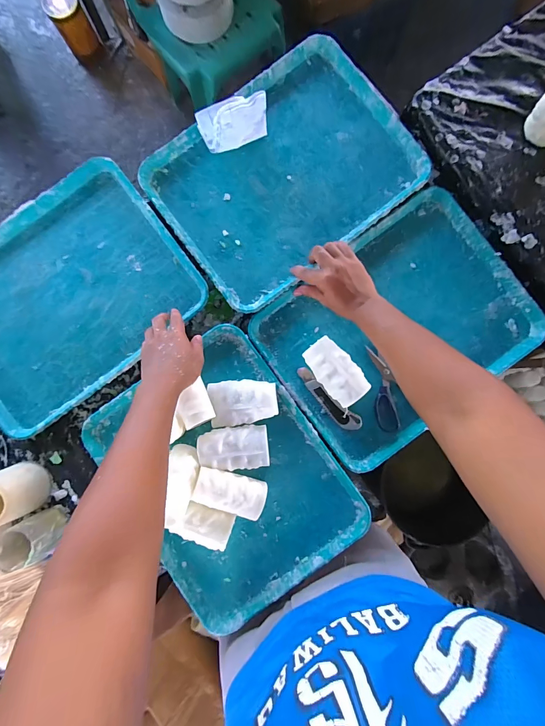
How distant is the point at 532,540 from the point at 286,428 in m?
0.389

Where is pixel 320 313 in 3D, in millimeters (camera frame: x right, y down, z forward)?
(88, -91, 617)

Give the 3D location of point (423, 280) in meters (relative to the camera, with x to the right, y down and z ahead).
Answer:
(0.278, -0.151, 0.613)

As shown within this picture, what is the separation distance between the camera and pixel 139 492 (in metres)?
0.338

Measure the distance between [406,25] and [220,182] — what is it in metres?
1.143

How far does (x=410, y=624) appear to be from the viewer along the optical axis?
13.55 inches

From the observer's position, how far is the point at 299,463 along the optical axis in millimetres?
601

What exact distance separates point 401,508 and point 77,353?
2.957 ft

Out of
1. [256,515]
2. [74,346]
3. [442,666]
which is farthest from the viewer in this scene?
[74,346]

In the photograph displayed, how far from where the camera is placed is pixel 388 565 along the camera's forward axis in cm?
58.9

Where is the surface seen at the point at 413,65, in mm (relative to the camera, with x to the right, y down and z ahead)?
(544, -1150, 1289)

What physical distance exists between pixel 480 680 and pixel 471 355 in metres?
0.514

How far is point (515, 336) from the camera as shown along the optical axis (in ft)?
1.975

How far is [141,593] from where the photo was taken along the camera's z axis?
27.6cm

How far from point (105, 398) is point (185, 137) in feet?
1.655

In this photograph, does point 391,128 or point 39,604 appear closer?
point 39,604

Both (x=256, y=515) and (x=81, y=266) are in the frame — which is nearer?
(x=256, y=515)

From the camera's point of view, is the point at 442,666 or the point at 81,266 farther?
the point at 81,266

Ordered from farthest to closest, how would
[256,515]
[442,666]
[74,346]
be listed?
[74,346] > [256,515] > [442,666]

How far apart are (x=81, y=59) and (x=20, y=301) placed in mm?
1364

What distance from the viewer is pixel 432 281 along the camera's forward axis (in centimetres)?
61.1

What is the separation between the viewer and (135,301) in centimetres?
61.2

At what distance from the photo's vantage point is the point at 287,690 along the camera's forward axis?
1.045ft
